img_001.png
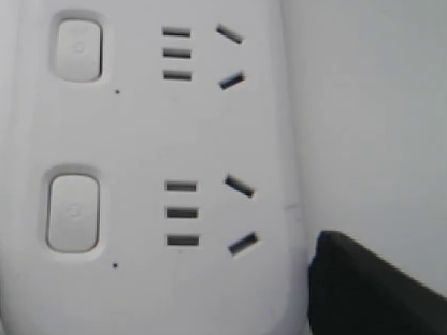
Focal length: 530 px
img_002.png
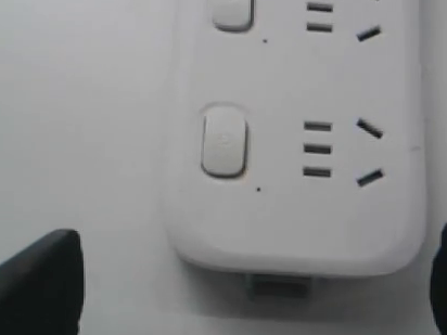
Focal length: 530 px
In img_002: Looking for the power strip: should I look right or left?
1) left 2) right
2) right
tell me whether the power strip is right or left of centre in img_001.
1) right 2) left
2) left
